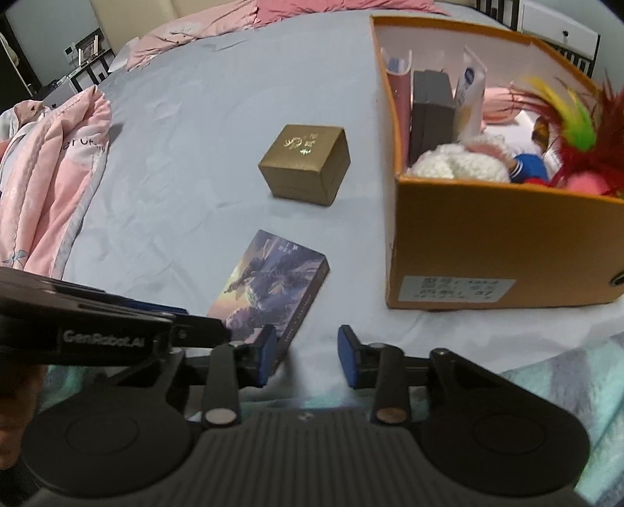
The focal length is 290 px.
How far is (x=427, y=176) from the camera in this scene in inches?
6.39

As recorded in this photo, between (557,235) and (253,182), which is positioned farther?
(253,182)

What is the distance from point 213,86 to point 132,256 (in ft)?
1.305

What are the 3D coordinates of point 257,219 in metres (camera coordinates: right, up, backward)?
(-0.045, 0.041, -0.265)

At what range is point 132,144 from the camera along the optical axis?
0.426m

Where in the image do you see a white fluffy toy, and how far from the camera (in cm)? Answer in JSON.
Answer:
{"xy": [460, 164], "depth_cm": 14.7}

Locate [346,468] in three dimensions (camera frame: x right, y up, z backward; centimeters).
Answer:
(0.7, -3.6, -4.2)

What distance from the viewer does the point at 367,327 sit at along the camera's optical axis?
0.195 metres

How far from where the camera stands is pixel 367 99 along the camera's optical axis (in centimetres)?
34.4

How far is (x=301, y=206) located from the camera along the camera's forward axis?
0.262 meters

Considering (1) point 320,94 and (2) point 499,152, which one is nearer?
(2) point 499,152

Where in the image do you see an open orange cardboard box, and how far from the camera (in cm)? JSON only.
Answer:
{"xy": [507, 242], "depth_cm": 11.2}

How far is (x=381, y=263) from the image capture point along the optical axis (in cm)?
21.7

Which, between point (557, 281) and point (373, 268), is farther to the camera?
point (373, 268)

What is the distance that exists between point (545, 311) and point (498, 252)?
101 mm

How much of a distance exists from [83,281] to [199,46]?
884 mm

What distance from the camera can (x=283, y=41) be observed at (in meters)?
0.569

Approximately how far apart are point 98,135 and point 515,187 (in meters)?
0.611

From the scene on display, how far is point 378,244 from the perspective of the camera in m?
0.226
